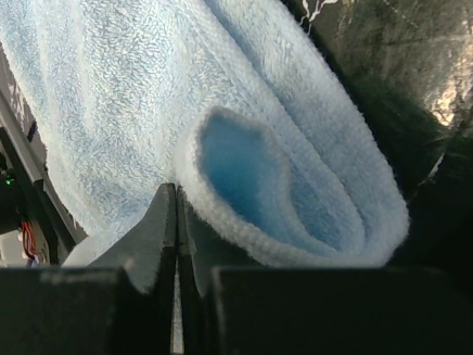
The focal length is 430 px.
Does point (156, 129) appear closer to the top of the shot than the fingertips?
Yes.
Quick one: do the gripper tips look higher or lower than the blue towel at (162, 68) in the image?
The gripper tips are lower in the image.
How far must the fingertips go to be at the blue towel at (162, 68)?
The blue towel is located 4.4 centimeters from the end effector's fingertips.
